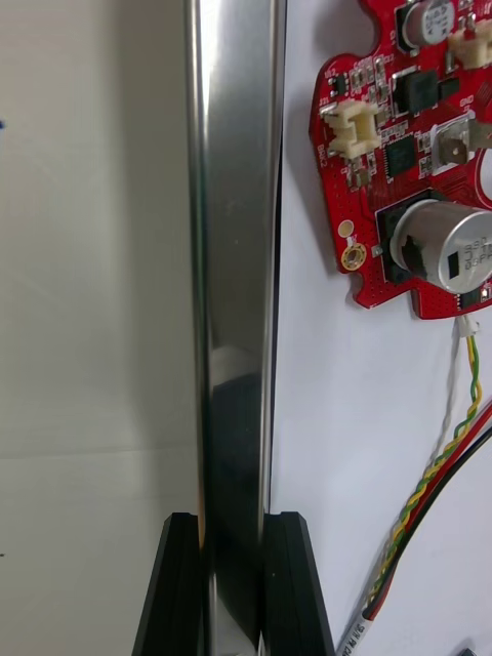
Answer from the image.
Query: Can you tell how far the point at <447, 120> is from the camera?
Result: Approx. 10.1 cm.
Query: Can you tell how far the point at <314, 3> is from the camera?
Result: Approx. 8.9 cm.
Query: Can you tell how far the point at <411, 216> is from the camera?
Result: Approx. 10.7 cm.
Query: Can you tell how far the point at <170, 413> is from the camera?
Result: Approx. 11.6 cm.
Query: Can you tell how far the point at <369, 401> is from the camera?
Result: Approx. 12.8 cm.
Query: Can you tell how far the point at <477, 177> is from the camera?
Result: Approx. 10.8 cm.
